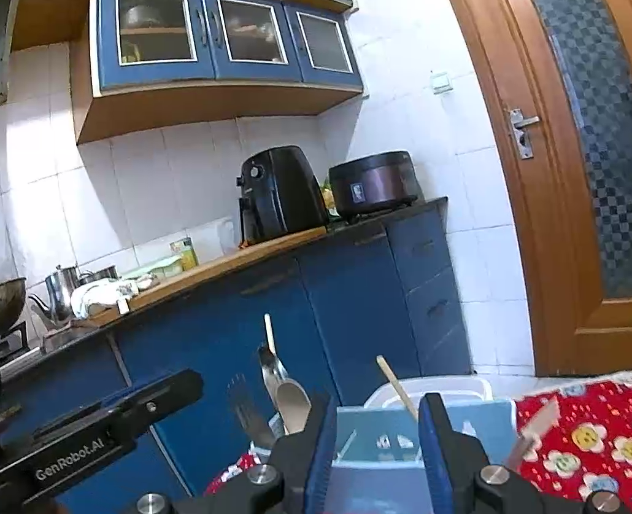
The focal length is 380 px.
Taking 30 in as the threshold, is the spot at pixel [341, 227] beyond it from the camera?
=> Yes
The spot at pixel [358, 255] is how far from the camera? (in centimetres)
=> Approx. 106.9 cm
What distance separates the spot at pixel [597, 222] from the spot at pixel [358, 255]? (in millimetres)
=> Approx. 842 mm
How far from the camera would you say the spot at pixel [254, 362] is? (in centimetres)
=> Approx. 79.1 cm
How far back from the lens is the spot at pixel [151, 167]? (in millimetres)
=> Approx. 1187 mm
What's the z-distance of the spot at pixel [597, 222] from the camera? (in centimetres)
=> Approx. 102.2 cm
